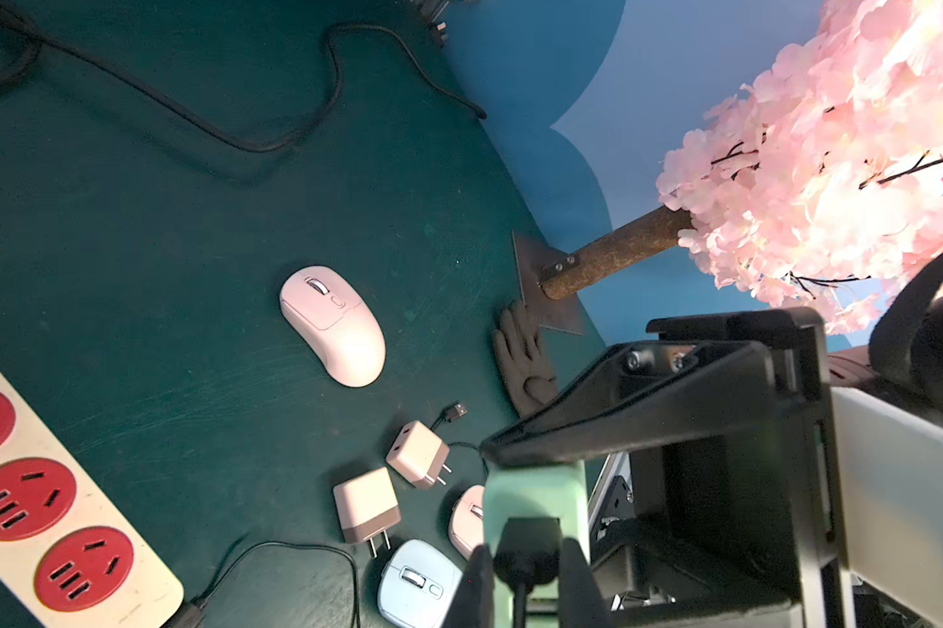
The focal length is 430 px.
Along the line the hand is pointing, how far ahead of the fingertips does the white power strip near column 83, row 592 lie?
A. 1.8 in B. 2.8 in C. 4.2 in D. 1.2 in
B. 2.8 in
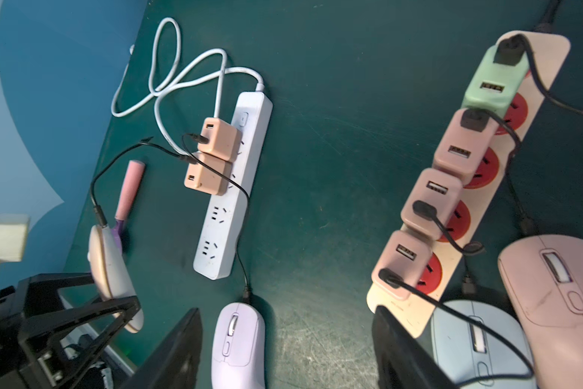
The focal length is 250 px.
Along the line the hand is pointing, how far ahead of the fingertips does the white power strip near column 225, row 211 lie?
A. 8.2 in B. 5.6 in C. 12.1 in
A. 8.2 in
